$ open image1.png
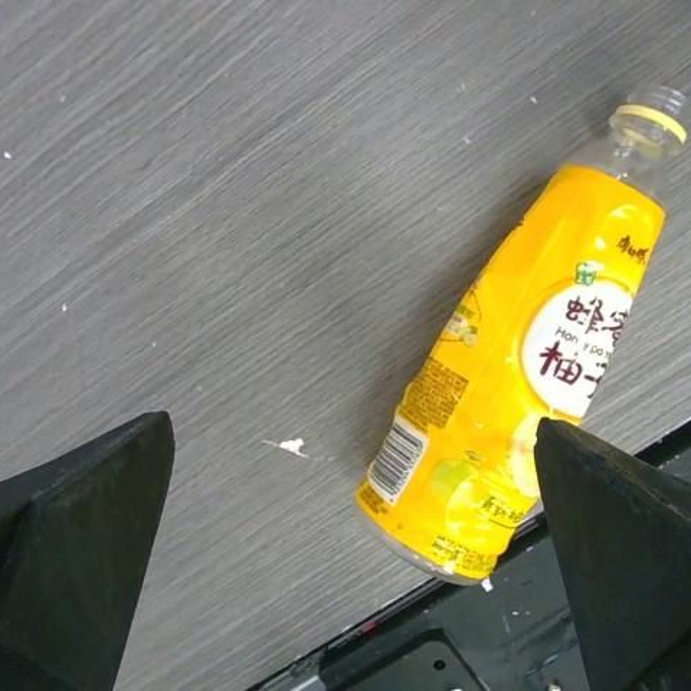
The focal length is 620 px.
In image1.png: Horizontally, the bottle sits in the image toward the right.
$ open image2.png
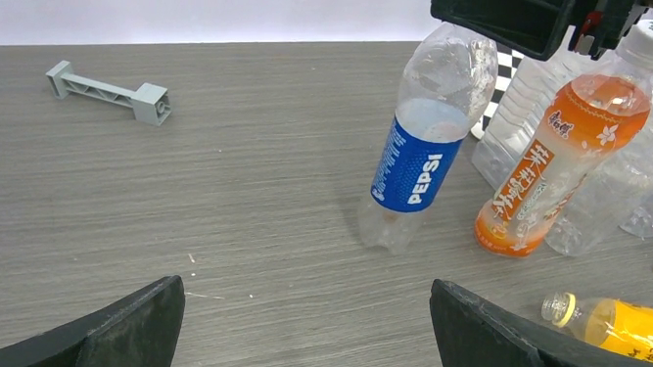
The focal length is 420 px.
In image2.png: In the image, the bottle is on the right.
